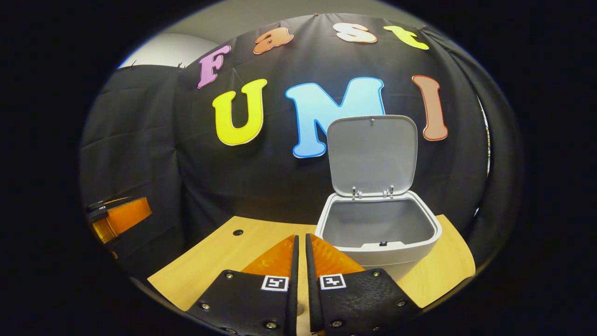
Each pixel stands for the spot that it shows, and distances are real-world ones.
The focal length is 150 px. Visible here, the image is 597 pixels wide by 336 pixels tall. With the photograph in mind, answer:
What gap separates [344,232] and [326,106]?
17.44 inches

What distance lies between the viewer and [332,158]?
0.30 meters

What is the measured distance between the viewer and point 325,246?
0.11m

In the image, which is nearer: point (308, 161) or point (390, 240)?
point (390, 240)

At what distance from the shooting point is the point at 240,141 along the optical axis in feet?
1.88

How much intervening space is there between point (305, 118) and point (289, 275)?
1.615ft

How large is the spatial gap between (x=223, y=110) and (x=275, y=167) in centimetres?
39.1

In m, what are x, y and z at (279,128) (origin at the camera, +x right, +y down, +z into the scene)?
(-0.073, -0.182, 0.525)

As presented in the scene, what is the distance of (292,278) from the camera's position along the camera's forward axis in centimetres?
7.1

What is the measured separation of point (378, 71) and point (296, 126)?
15.64 inches

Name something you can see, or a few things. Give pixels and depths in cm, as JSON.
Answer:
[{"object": "bin", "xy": [378, 233], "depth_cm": 34.1}, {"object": "table", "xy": [219, 256], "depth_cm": 43.7}]

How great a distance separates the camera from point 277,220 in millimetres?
680

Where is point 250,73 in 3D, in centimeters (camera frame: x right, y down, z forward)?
(-21.8, -49.8, 50.2)

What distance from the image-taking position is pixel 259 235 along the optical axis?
588 millimetres

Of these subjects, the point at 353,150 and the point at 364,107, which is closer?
the point at 353,150

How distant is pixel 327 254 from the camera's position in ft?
0.33

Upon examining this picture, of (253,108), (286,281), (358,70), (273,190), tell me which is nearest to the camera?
(286,281)

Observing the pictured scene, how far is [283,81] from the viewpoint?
474 millimetres
